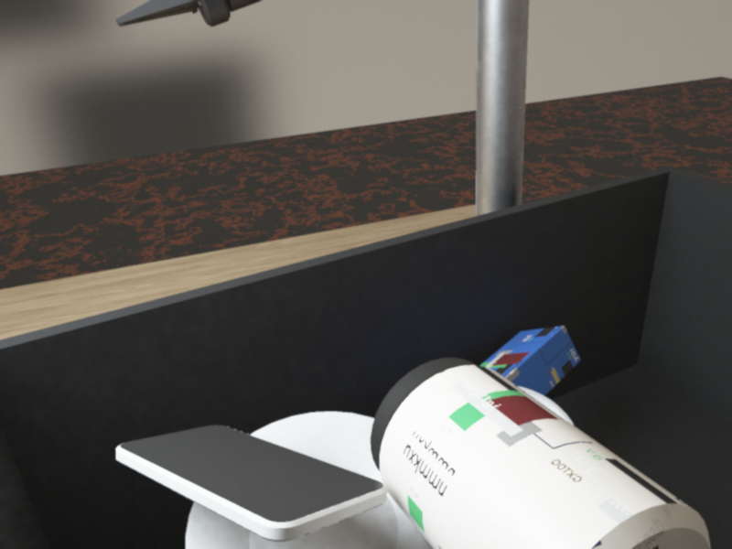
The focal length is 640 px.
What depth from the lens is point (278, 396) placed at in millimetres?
491

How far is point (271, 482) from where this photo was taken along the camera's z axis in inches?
12.41

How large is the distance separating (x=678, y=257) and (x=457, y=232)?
9.79 inches

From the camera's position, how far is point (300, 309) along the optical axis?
469mm

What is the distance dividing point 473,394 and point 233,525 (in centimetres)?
16.4

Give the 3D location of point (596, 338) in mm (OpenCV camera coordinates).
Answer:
(231, 64, 643)

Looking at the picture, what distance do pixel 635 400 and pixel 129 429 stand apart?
47.7 centimetres

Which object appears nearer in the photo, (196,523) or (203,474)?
(203,474)

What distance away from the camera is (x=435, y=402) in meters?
0.315

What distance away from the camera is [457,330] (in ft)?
1.806

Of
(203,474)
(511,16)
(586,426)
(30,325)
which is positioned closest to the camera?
(203,474)

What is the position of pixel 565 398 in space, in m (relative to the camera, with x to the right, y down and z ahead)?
(0.202, 0.126, 0.650)

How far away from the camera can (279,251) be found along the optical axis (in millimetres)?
1013

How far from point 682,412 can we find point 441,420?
423 mm

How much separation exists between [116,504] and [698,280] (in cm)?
53.3

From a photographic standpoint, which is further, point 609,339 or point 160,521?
point 609,339

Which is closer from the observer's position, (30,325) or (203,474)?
(203,474)

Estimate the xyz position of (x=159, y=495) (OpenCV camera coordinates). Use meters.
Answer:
(-0.153, 0.164, 0.477)

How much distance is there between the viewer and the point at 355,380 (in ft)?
1.706

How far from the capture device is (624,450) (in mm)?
580

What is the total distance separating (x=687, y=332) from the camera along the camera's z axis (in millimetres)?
623

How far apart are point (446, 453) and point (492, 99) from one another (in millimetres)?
356

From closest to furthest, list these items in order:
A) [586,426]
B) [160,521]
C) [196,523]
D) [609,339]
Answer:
[196,523] → [160,521] → [586,426] → [609,339]
